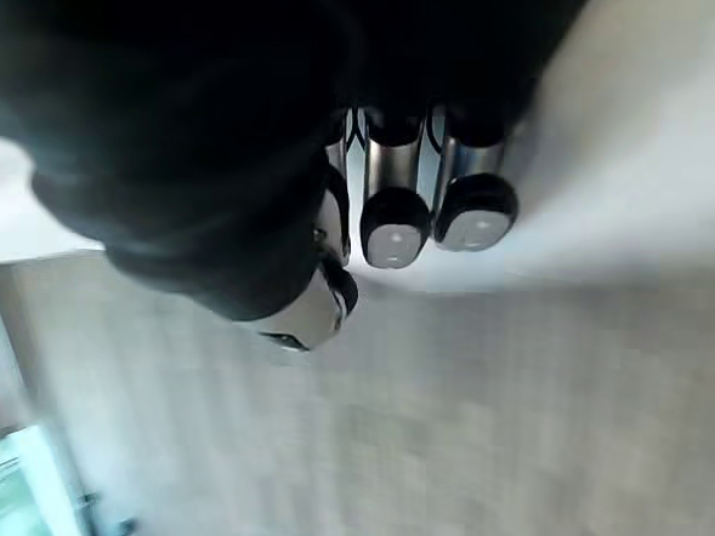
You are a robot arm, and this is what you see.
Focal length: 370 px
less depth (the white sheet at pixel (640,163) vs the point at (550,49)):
The point at (550,49)
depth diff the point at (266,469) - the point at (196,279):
82 centimeters
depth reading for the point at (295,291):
10 centimeters
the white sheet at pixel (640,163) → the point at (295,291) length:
14 centimeters
